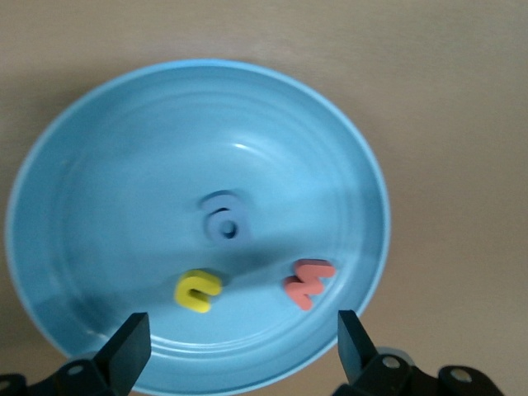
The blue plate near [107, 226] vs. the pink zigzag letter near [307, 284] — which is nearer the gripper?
pink zigzag letter
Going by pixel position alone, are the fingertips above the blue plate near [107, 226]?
no
